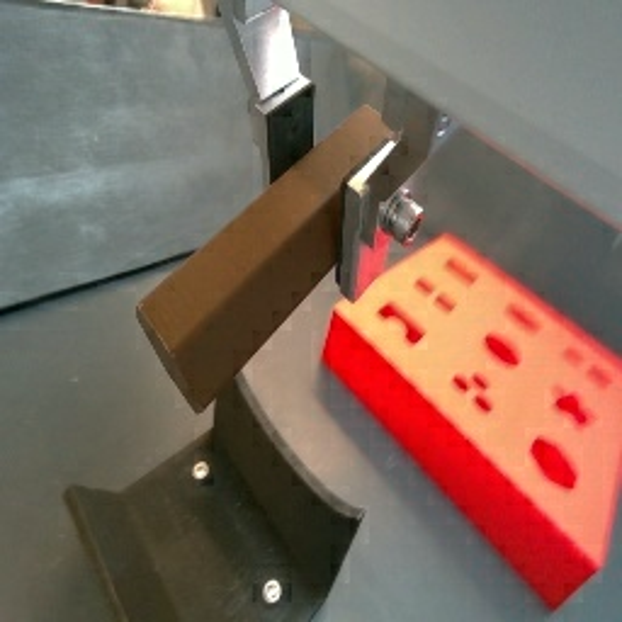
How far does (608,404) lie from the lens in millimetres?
344

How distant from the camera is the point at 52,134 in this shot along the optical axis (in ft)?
1.128

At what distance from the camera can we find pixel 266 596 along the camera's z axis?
21.8 cm

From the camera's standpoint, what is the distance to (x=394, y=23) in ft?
0.236

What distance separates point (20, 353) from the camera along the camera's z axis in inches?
11.50

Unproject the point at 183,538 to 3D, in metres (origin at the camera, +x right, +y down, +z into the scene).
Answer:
(-0.074, 0.105, 0.231)

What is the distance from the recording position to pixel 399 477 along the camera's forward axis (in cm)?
30.5

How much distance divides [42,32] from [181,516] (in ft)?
1.162

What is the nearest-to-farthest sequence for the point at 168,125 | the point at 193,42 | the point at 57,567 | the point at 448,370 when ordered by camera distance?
the point at 57,567
the point at 448,370
the point at 168,125
the point at 193,42

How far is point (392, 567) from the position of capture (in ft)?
0.846

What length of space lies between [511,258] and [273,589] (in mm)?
455

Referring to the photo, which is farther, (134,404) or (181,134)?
(181,134)

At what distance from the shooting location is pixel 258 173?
488 mm

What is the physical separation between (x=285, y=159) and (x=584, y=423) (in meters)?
0.326

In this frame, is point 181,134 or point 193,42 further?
point 193,42

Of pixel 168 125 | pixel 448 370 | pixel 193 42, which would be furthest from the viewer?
pixel 193 42

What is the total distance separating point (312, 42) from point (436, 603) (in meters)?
0.580

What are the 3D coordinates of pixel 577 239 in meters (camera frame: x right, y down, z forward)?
(0.339, -0.067, 0.466)

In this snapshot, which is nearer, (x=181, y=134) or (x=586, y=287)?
(x=181, y=134)

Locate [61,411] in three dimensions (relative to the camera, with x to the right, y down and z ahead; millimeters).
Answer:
(-174, 55, 270)

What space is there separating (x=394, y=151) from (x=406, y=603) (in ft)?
0.741

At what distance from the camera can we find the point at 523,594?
268 millimetres

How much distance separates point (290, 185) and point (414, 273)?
31.1 cm
